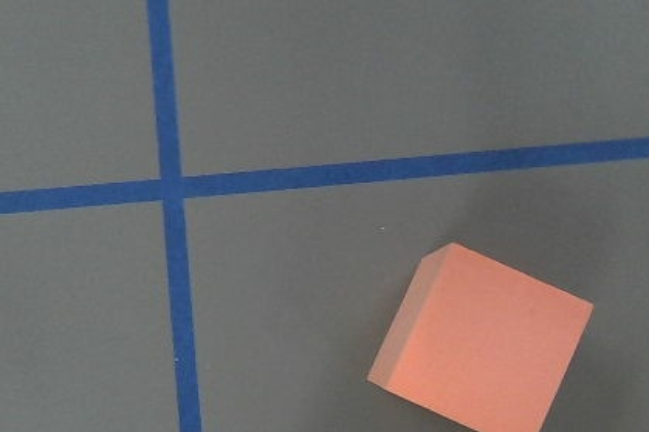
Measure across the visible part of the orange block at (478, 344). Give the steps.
Actual size ≈ 6.2 cm
Endpoints: (447, 417), (513, 268)
Size in pixels = √((513 - 447)² + (417 - 268)²) = 163 px
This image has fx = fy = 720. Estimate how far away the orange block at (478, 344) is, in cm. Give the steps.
Distance = focal length × actual size / size in pixels = 720 × 6.2 / 163 = 27.4 cm
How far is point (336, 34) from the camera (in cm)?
33.5
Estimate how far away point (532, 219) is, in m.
0.34
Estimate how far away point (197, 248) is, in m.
0.33
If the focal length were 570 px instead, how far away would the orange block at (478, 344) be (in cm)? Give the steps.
Distance = focal length × actual size / size in pixels = 570 × 6.2 / 163 = 21.7 cm
